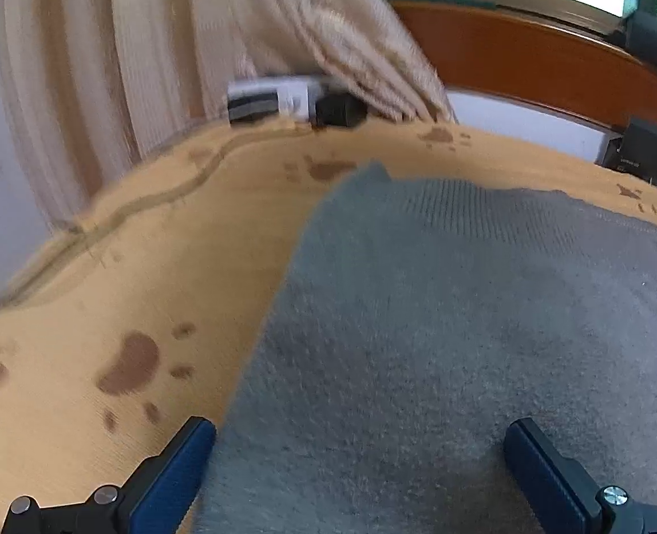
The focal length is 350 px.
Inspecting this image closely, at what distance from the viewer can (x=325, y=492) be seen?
8.9cm

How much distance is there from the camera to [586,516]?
46mm

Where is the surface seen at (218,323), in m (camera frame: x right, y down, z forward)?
(-0.057, 0.028, 0.175)

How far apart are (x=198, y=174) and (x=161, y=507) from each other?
31.3 cm

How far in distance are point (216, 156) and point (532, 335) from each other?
34.4cm

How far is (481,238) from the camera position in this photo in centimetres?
18.8

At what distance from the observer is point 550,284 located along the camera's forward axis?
157 mm

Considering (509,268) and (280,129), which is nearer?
(509,268)

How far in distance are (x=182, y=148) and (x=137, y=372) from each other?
0.33m

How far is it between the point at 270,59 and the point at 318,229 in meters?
0.38

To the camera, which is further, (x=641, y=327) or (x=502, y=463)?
(x=641, y=327)

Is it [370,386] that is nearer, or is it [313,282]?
[370,386]

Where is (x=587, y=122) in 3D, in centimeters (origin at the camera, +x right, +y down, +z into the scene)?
(31.1, -19.6, 32.4)

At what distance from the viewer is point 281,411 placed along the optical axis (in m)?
0.11

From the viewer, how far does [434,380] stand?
115mm

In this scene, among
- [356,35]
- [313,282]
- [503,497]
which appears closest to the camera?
[503,497]

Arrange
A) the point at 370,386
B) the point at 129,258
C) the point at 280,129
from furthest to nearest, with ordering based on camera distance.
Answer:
1. the point at 280,129
2. the point at 129,258
3. the point at 370,386

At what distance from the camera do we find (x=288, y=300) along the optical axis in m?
0.14

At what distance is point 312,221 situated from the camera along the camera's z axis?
0.18 m

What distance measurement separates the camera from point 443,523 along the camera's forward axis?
3.11 inches

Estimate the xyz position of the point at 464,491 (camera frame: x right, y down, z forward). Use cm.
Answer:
(4.1, 6.7, 8.5)

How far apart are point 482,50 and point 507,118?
0.308 feet

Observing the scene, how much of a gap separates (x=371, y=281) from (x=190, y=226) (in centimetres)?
16.2
